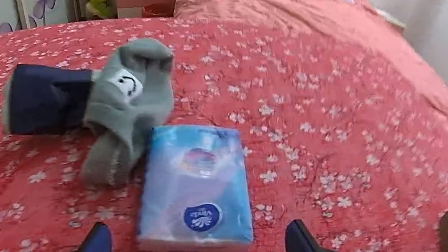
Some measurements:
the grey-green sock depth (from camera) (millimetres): 157
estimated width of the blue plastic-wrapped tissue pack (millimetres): 52
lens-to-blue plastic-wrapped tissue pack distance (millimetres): 132
